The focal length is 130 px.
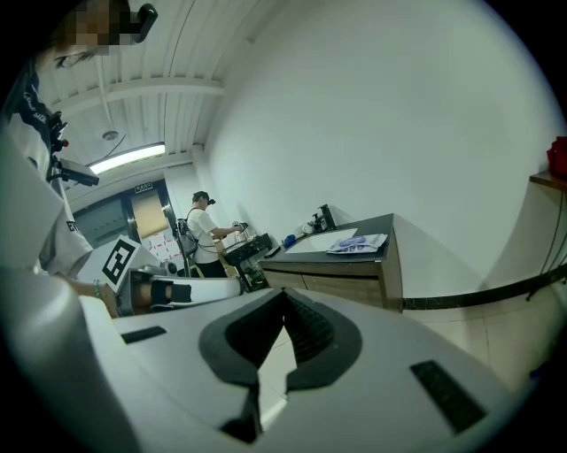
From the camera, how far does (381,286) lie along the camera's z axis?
14.61 inches

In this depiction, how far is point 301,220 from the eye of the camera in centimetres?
116.2

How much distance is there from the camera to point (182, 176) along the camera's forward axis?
2140 mm

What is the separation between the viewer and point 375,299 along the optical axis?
1.304ft

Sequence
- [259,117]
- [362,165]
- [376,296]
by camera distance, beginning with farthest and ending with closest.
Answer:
[259,117], [362,165], [376,296]

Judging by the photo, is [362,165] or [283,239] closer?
[362,165]

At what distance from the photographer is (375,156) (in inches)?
24.34

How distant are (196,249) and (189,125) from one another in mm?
1961

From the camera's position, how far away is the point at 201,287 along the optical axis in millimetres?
115

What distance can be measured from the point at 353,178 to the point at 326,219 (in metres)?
0.33

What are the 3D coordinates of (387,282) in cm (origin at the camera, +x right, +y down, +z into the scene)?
(37.8, 21.3, 39.3)

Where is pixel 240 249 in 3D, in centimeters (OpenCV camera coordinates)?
(-43.6, 25.0, 130.0)

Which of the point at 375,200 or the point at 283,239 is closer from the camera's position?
the point at 375,200

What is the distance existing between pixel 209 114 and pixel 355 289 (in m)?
2.69

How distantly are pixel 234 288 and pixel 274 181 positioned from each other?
1.19m

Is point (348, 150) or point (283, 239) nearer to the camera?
point (348, 150)

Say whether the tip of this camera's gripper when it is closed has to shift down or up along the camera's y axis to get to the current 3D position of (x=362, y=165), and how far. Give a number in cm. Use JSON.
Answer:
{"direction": "up", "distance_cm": 40.4}

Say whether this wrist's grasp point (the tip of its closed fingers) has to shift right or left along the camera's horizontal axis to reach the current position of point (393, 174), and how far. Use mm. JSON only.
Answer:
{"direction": "right", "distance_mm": 607}

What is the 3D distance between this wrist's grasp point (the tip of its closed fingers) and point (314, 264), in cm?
49.0

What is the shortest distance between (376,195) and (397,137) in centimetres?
34.7

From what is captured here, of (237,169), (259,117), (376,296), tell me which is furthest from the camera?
(237,169)

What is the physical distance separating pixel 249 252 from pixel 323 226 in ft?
2.64

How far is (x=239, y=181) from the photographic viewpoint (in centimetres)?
164.9

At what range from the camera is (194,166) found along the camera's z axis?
2.23 metres

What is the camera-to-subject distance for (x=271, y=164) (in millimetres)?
1175

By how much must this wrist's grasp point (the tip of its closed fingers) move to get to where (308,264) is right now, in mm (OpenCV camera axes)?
(119, 126, 475)

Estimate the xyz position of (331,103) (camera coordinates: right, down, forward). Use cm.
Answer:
(30.3, -76.7, 64.4)
